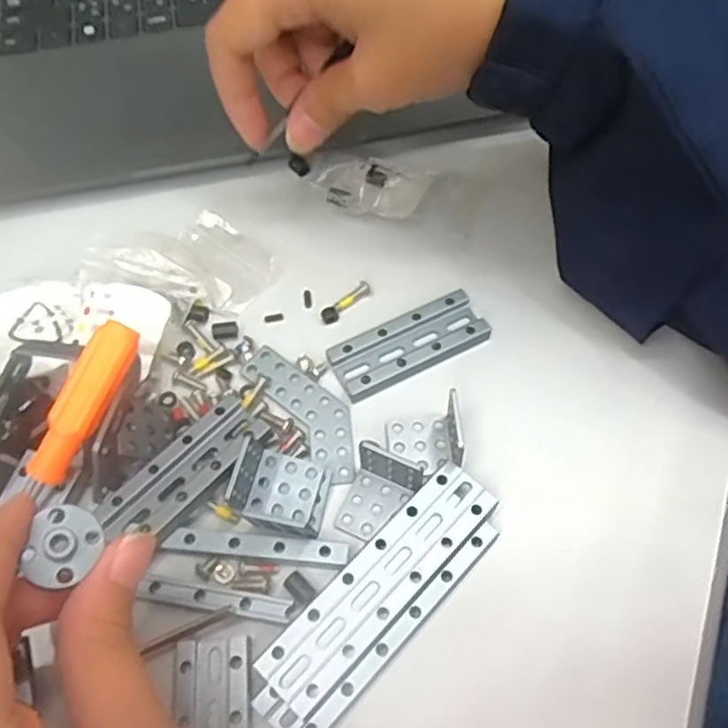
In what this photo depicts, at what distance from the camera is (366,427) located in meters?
0.270

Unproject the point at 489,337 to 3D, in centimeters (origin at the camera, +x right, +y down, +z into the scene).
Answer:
(5.2, -1.1, 28.7)

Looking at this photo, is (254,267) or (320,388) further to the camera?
(254,267)

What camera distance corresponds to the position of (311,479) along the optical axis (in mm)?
254

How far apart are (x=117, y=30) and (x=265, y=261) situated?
17.6cm

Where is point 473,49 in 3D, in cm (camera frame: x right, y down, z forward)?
(3.5, -10.0, 22.0)

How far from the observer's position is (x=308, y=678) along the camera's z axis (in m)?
0.218

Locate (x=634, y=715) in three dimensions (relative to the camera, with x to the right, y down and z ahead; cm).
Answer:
(8.6, 11.1, 21.9)

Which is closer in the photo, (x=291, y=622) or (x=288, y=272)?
(x=291, y=622)

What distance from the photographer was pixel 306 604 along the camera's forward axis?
234mm

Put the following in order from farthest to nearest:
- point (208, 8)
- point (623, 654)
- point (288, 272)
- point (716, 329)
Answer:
point (208, 8), point (288, 272), point (716, 329), point (623, 654)

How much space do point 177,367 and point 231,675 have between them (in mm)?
121

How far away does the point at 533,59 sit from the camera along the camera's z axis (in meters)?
0.215

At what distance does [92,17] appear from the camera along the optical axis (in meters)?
0.378

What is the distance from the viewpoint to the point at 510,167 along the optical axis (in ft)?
1.039

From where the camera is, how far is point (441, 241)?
0.304 m

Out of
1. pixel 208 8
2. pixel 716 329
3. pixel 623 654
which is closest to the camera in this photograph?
pixel 623 654

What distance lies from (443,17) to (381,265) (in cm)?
11.3

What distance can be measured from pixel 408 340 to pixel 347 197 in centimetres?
7.7

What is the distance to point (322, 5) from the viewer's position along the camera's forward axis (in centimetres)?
22.7

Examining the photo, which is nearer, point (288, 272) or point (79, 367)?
point (79, 367)

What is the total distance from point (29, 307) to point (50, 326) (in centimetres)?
1.1

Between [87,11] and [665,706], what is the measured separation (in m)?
0.422
